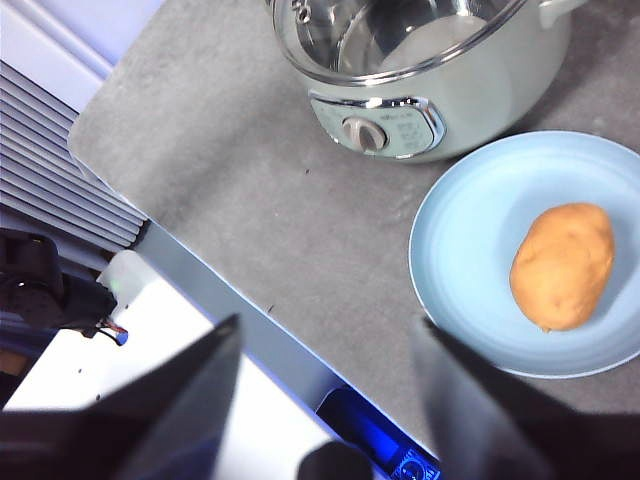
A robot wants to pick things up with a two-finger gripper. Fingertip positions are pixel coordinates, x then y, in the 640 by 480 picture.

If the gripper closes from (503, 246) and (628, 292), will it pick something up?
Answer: Yes

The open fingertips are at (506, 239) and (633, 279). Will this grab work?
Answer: Yes

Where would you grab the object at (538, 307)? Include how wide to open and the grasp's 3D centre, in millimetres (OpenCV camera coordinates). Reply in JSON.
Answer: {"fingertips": [[506, 249], [623, 291]], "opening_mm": 81, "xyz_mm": [171, 22, 332]}

